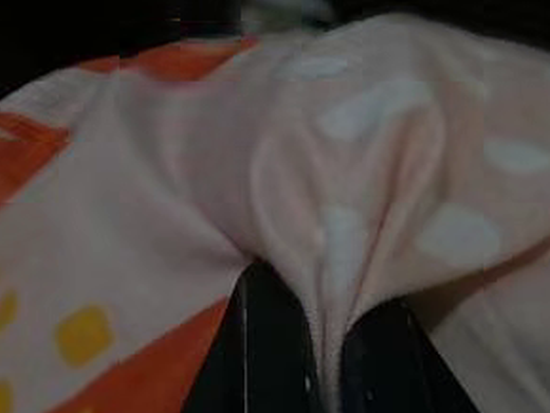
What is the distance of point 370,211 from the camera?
0.328ft

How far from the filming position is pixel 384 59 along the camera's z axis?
0.126 metres

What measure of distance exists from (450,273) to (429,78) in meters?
0.036

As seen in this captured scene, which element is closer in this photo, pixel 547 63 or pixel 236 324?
pixel 236 324

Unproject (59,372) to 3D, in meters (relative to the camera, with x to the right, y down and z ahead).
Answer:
(-0.035, 0.027, 0.123)

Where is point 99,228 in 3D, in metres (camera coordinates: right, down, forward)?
(-0.032, 0.004, 0.138)

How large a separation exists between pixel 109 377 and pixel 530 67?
0.085m

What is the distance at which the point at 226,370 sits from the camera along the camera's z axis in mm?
82

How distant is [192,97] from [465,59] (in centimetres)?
5.5

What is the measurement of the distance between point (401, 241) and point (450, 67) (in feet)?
0.133

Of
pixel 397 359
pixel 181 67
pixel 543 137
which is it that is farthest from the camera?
pixel 181 67

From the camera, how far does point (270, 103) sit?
4.79 inches

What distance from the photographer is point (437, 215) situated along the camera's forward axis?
0.106 meters

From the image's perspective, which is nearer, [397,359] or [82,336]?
[397,359]

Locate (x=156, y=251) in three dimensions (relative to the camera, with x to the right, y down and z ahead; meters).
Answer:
(-0.020, 0.007, 0.128)

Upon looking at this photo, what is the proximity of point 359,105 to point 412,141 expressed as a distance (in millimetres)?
10

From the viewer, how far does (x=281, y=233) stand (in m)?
0.100

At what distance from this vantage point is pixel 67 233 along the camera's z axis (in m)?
0.141

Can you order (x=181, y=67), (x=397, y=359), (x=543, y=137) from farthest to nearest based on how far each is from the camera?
(x=181, y=67)
(x=543, y=137)
(x=397, y=359)

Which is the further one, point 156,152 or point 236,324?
point 156,152

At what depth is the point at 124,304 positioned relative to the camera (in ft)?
0.410

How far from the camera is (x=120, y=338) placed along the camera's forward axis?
0.395 feet

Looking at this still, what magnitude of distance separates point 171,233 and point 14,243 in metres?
0.039
